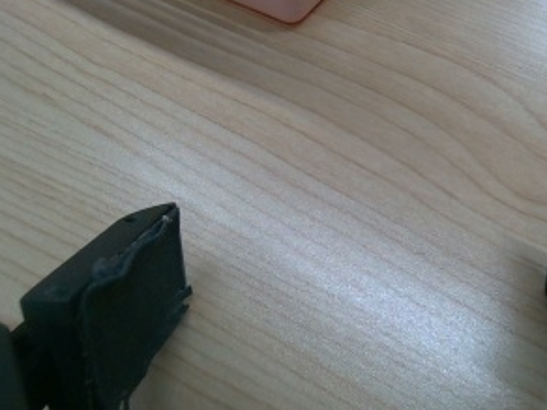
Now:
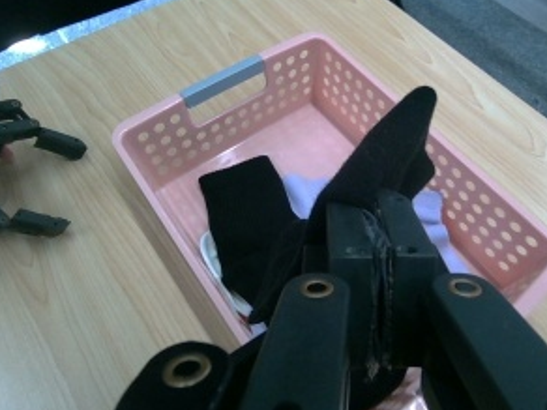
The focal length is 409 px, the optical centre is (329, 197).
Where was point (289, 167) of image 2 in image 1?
out of view
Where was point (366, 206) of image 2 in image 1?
moved
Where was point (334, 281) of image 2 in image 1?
on the gripper
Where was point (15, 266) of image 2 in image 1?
out of view
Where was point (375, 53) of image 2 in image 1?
out of view
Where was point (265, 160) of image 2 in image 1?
out of view
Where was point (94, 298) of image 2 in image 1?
out of view
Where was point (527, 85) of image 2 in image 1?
out of view
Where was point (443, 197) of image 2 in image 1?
out of view
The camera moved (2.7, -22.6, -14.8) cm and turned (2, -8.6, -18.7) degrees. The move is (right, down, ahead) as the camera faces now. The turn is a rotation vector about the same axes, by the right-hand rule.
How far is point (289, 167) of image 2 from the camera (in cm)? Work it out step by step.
Same point in image 1: out of view, so can't triangulate
Estimated depth ≈ 40.3 cm
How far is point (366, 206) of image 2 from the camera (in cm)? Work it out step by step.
Same point in image 1: it moved, so can't triangulate
Estimated depth ≈ 10.6 cm
